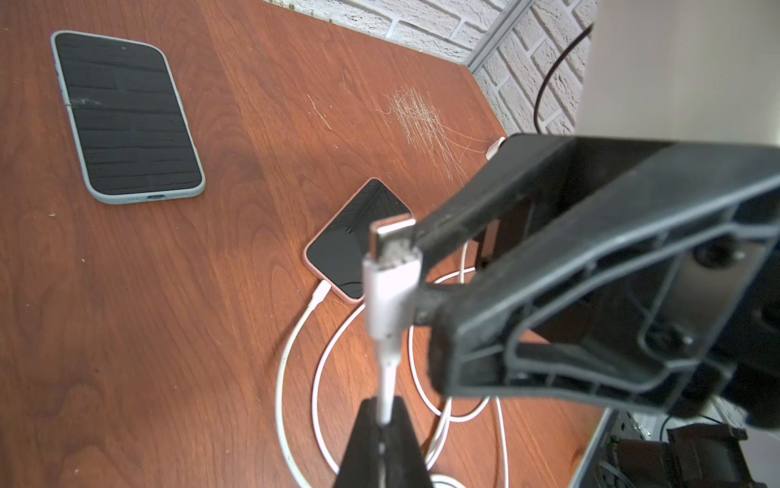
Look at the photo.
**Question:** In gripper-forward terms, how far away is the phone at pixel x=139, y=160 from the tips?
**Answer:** 16.2 centimeters

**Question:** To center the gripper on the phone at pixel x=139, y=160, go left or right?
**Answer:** Left

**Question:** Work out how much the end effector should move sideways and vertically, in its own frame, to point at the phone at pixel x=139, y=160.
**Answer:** Left 19.6 centimeters and up 4.9 centimeters

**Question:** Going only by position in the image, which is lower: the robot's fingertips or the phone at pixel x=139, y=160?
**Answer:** The robot's fingertips

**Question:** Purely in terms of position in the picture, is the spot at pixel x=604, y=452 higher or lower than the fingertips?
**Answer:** Lower

